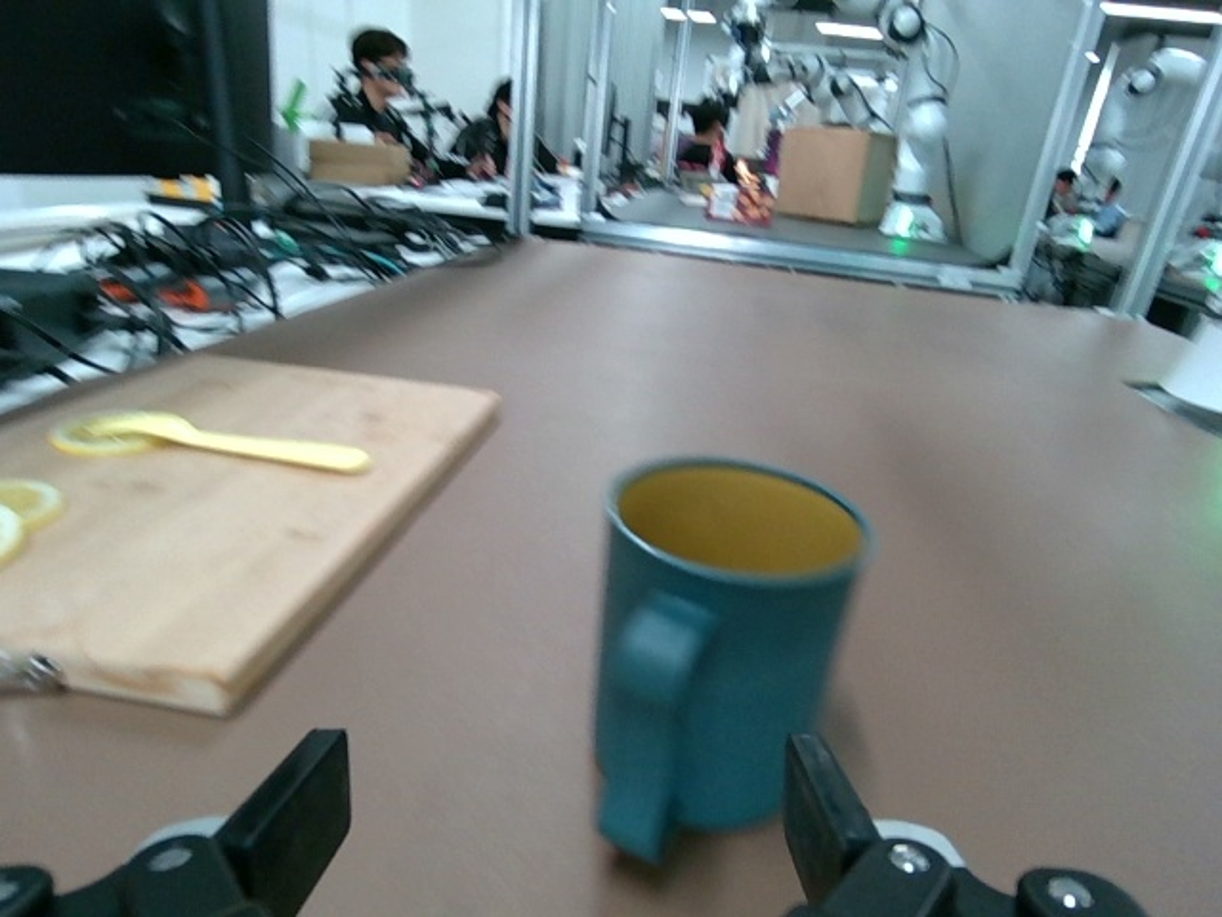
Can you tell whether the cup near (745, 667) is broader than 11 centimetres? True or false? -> false
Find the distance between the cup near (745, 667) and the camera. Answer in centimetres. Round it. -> 19 centimetres
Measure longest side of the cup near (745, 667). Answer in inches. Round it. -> 4 inches
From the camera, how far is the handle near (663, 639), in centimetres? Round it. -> 18 centimetres
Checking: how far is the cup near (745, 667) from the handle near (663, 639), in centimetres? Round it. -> 3 centimetres
